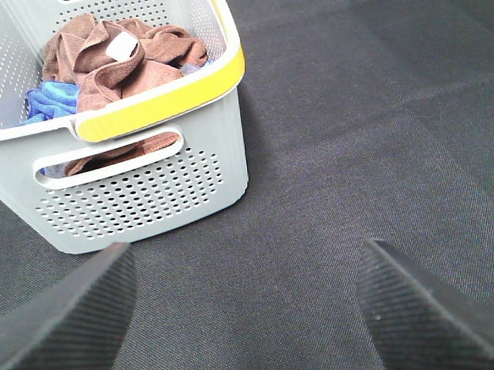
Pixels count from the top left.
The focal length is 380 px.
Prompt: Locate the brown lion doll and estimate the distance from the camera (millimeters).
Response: I can't tell, because I don't see any brown lion doll.

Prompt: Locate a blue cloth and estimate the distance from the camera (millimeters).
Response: (50, 101), 475 mm

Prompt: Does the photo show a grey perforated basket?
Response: yep

